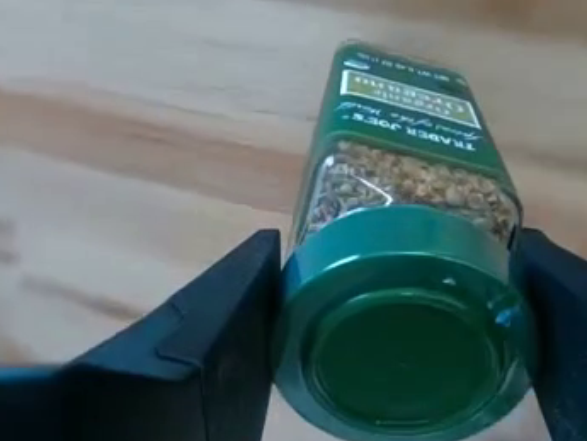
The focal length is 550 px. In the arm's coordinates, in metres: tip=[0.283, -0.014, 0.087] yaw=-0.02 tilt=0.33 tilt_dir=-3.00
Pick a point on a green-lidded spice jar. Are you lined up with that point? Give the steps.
Green-lidded spice jar: pixel (405, 234)
Spot straight below the gripper: (397, 252)
Error right in the image ≈ 0.006 m
Error up in the image ≈ 0.018 m
Image right, in the arm's axes = (cos(yaw), sin(yaw)) = (cos(-0.02), sin(-0.02)) = (1.000, -0.020)
Image up, in the arm's axes = (-sin(yaw), cos(yaw)) = (0.020, 1.000)
Move = error right × image right + error up × image up = 0.006 × (1.000, -0.020) + 0.018 × (0.020, 1.000) = (0.006, 0.018) m
Goal = tip + move = (0.283, -0.014) + (0.006, 0.018) = (0.289, 0.004) m
Length of the move = √(0.006² + 0.018²) = 0.019 m
Lined up (within 0.02 m)? 0.019 < 0.02, so yes
